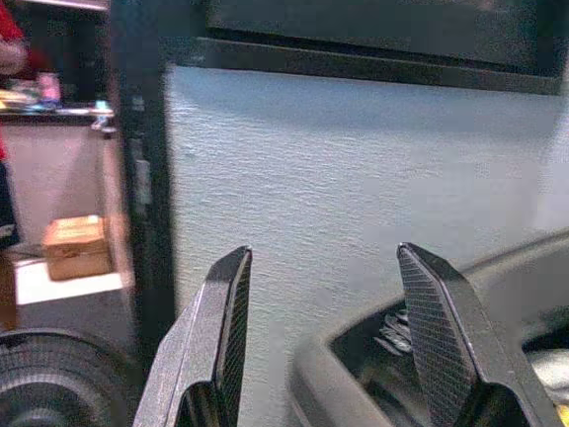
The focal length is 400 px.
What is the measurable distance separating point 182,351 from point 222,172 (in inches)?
13.68

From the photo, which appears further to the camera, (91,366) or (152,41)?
(91,366)

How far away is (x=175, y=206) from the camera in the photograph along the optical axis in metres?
0.399

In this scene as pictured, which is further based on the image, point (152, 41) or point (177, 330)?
point (152, 41)

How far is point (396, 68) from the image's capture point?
45.0 centimetres

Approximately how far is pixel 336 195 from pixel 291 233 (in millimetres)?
72

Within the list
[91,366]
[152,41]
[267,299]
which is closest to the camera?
[152,41]

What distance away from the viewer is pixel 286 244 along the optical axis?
1.551ft

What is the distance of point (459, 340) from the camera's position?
0.073m

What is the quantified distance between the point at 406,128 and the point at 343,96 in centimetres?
10.8

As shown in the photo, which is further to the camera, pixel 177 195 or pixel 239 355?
pixel 177 195

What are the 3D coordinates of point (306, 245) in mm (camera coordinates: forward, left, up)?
(487, -28, -39)

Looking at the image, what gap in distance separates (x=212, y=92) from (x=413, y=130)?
0.267 metres

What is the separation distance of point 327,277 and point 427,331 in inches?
16.96

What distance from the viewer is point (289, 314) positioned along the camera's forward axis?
50.4 centimetres

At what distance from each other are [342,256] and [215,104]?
25.2cm

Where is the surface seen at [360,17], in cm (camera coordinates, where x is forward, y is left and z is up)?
(42.9, -8.3, 21.5)

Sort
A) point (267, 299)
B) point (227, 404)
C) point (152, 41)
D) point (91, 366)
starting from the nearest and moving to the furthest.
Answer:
point (227, 404), point (152, 41), point (267, 299), point (91, 366)

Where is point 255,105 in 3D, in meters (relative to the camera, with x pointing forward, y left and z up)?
(0.402, 0.029, 0.110)

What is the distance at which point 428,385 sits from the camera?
8.7cm

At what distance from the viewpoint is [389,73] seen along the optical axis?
0.449 metres

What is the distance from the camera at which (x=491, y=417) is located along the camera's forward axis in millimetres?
68

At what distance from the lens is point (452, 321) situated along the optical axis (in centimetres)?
7.6
